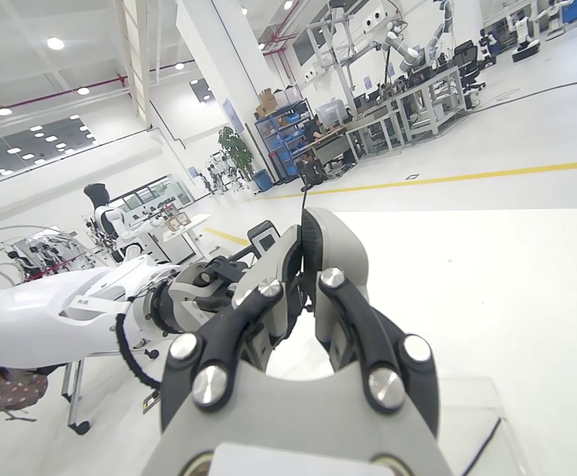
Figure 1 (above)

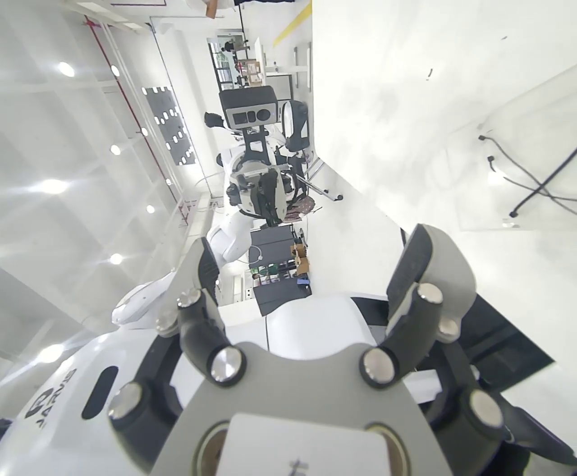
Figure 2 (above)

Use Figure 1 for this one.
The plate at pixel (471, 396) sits 0.24 meters from the camera.
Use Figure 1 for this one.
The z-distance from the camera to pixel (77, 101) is 5.77 meters.
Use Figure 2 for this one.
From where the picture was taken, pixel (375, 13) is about 0.31 meters away.
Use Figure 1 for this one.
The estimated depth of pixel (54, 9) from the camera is 3.95 meters.
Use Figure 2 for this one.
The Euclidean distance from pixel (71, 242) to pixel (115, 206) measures 1.20 meters.
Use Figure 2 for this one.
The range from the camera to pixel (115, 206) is 4.83 meters.
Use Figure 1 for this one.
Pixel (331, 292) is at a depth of 0.08 meters.
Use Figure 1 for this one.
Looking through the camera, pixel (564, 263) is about 0.30 meters away.
